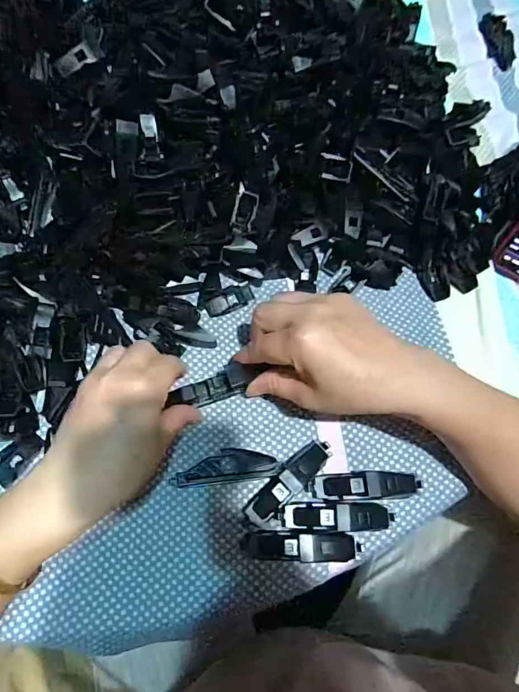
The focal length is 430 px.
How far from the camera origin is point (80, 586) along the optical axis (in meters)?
0.269

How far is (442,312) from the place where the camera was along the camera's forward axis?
379 mm

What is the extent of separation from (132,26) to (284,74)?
13.6 cm

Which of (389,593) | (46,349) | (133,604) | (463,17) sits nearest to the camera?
(133,604)

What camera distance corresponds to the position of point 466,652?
37.5cm

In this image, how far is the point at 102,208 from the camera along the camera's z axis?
0.340 m

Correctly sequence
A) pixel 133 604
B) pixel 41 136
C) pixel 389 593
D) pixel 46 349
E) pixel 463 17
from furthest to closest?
pixel 463 17 → pixel 389 593 → pixel 41 136 → pixel 46 349 → pixel 133 604

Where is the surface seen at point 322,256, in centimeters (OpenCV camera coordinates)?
(5.4, -7.7, 38.2)

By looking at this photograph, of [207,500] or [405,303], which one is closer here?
[207,500]

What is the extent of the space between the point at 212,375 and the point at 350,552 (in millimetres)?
161

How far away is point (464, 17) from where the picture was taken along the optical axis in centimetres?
54.3

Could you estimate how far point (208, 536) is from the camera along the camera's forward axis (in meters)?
0.292

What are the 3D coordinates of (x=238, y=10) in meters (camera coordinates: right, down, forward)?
(-0.020, -0.284, 0.378)

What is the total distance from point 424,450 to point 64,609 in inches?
10.99

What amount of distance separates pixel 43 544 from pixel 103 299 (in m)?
0.187

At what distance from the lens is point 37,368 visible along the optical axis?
305 millimetres

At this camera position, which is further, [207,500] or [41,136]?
[41,136]

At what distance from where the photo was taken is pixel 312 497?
0.305 meters

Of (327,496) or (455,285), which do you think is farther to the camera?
(455,285)

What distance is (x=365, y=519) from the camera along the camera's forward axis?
0.288 meters

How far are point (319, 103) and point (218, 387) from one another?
0.261 meters

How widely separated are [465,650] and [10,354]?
45.8 centimetres

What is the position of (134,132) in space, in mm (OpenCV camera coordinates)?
(-97, -163, 330)
